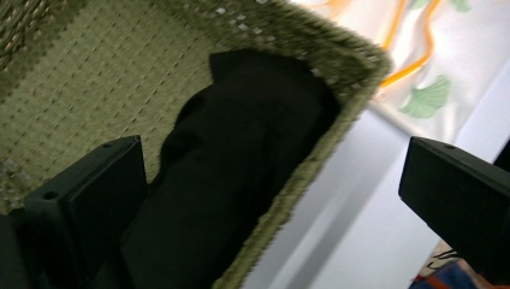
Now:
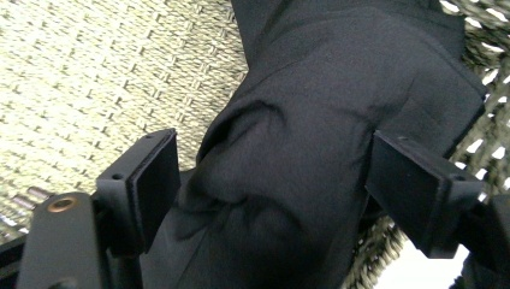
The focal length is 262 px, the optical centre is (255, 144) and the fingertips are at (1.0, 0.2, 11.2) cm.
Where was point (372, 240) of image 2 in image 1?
[275, 204]
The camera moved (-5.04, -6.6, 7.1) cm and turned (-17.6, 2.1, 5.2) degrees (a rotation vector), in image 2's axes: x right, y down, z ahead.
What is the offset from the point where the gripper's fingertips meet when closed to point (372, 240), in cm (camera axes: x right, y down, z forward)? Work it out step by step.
Same point in image 1: (275, 204)
Lens distortion: small
Corrected for the turn = (275, 204) rotated by (17.6, -2.1, -5.2) degrees = (267, 121)
Parallax in y = 121 - 240 = -119 px
Pixels from centre = 121 - 144 = -23 px
Depth = (focal length · move down - pixels from centre · move ahead) / parallax = (262 · (-6.6) - (-23) · 7.1) / (-119) = (-1729.2 - (-163.3)) / (-119) = -1565.9 / (-119) = 13.2 cm
Right of the camera = (x - centre x) · depth / focal length = (372 - 255) · 13.2 / 262 = 5.9 cm
Down from the camera = (y - centre y) · depth / focal length = (240 - 144) · 13.2 / 262 = 4.8 cm
From the fingertips = (right, down, depth) - fingertips = (5.9, 4.8, 13.2) - (1.0, 0.2, 11.2) = (4.9, 4.6, 2.0) cm
Would closing now pinch that exact spot? no
